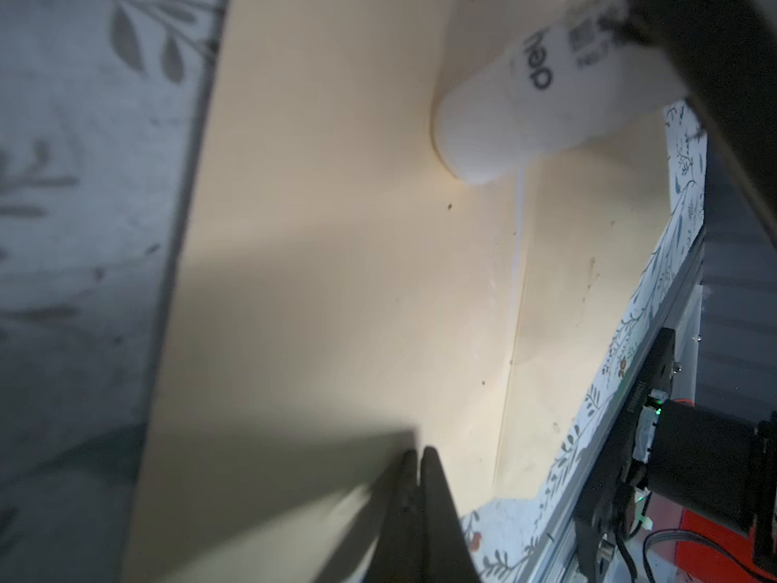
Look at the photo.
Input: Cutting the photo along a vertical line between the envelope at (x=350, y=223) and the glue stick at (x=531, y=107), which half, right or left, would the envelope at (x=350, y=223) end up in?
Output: left
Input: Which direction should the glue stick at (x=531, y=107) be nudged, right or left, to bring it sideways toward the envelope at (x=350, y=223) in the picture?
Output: left
